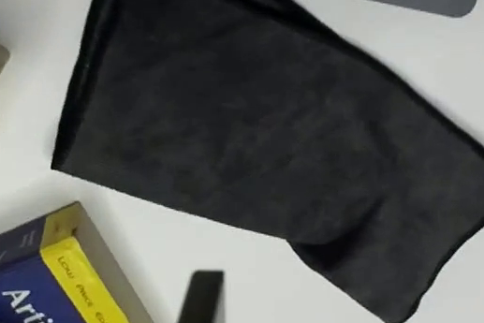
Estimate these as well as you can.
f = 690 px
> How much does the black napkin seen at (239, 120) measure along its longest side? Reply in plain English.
From one end to the other, the black napkin seen at (239, 120) is roughly 0.307m.
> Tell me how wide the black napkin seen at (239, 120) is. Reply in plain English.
From the image, the width of the black napkin seen at (239, 120) is estimated at 0.140m.
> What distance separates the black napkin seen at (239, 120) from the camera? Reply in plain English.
The distance from the camera to the black napkin seen at (239, 120) is 0.436m.
